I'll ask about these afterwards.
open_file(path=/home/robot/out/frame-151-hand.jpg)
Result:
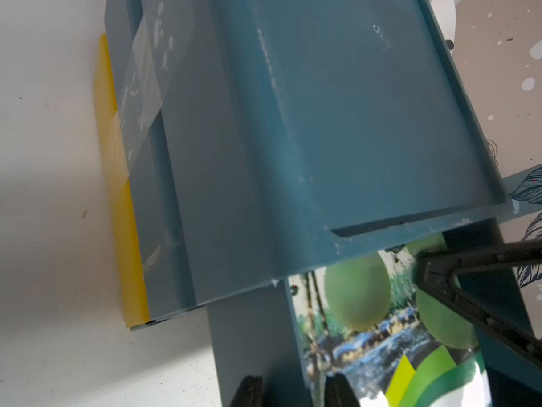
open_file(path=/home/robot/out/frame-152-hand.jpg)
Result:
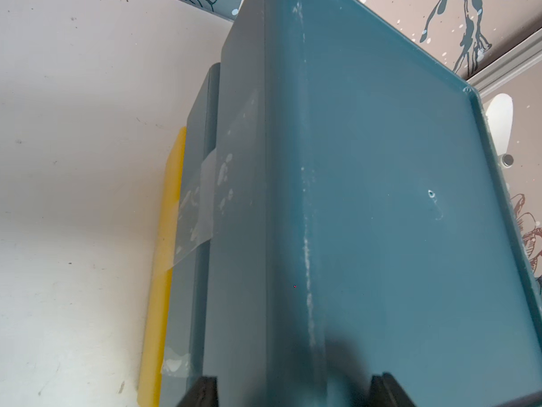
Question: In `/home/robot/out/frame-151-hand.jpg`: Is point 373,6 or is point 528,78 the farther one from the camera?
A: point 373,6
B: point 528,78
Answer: B

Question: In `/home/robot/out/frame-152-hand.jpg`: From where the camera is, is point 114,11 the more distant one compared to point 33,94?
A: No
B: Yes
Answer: B

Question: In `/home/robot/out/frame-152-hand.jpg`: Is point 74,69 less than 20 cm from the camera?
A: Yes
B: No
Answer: B

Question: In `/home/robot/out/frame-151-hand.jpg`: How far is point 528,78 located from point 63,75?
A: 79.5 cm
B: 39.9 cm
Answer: A

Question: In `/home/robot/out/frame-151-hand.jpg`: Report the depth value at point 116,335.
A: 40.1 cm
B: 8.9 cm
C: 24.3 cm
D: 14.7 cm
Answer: C

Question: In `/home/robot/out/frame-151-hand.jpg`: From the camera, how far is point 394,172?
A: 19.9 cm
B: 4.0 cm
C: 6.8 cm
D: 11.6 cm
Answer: D

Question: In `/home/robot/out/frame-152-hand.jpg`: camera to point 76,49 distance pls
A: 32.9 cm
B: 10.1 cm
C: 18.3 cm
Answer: A

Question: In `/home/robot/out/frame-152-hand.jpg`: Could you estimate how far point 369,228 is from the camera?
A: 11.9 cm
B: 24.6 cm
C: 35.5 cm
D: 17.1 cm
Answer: A

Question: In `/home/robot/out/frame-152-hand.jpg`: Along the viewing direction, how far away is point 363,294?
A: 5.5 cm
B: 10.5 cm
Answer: B

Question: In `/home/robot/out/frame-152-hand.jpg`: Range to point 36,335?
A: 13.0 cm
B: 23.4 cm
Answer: B

